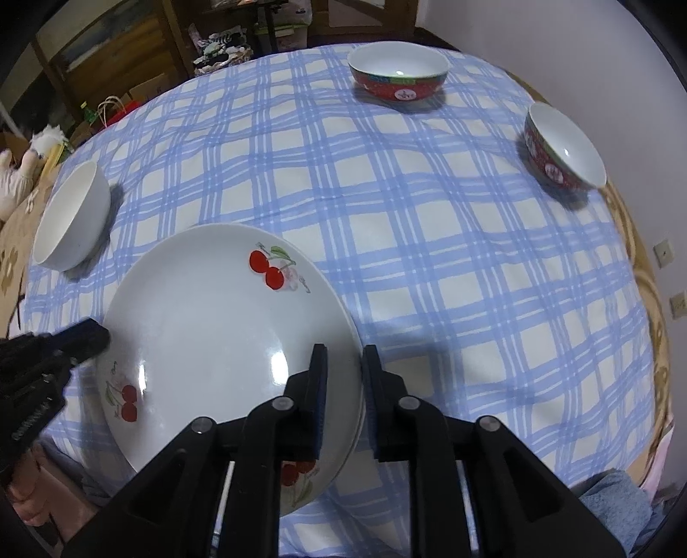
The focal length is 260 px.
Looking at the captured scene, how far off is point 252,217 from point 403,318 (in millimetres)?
135

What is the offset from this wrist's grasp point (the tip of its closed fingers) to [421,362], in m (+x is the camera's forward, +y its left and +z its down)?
(0.028, -0.049, 0.013)

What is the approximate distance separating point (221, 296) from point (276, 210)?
78 millimetres

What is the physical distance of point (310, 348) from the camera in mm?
146

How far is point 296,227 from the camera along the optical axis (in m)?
0.189

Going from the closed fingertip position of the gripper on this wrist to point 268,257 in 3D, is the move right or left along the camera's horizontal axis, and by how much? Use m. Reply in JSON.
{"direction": "left", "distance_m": 0.046}

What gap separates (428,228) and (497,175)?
0.333 ft

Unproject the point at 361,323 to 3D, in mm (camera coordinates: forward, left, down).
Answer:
(167, -12, 25)

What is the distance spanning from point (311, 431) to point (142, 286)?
6.23 inches

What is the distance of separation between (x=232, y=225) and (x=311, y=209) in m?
0.063

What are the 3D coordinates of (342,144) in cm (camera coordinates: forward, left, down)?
(20.7, 0.1, -12.2)

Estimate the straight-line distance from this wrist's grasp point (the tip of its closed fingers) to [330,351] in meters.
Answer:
0.009

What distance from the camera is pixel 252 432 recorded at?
6.4cm

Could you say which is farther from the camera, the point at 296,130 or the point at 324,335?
the point at 296,130

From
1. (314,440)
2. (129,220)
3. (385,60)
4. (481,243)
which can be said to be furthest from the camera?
(385,60)

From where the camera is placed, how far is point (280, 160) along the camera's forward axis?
0.206m

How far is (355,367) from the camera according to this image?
0.400 feet

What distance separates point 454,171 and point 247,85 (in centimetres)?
29.8

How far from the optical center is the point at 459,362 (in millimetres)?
154

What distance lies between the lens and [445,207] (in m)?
0.186

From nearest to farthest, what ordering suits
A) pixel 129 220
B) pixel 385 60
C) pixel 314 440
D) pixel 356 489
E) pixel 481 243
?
pixel 314 440, pixel 356 489, pixel 481 243, pixel 129 220, pixel 385 60

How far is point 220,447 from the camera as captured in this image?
0.063 meters

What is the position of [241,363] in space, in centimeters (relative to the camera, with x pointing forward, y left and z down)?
(15.2, 6.4, 4.9)

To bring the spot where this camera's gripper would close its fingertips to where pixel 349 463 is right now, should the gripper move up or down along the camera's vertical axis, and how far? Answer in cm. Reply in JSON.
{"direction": "down", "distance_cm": 7.6}

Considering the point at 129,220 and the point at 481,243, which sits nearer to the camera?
the point at 481,243

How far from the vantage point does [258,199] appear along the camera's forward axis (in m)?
0.197

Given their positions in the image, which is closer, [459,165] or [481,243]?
[481,243]
